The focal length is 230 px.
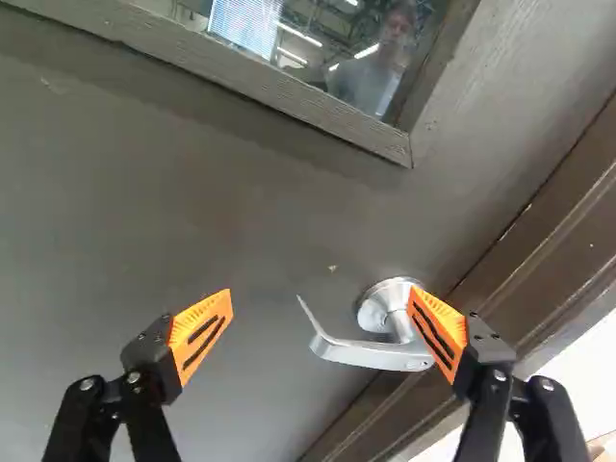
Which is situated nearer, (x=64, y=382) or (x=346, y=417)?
(x=64, y=382)

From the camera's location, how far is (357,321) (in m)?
0.269

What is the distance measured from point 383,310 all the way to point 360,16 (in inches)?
9.81

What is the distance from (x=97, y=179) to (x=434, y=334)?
248mm

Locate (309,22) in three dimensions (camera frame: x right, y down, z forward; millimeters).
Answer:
(-4, -139, 144)

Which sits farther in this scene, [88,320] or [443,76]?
[88,320]

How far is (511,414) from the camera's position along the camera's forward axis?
4.09 inches

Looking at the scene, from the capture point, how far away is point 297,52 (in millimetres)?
150

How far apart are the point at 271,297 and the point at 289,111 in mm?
171

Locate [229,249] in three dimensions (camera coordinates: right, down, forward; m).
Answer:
(-0.076, 0.008, 0.202)

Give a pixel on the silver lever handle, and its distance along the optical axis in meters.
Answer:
(370,353), 0.193 meters

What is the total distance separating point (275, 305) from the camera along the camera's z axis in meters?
0.244

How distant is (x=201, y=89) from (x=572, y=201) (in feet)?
0.986

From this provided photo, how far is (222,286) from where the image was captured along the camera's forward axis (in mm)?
221

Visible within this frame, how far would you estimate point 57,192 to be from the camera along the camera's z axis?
0.158 m

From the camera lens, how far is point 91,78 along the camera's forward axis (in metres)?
0.131

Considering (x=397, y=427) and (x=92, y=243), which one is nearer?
(x=92, y=243)

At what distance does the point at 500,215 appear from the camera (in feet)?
0.729
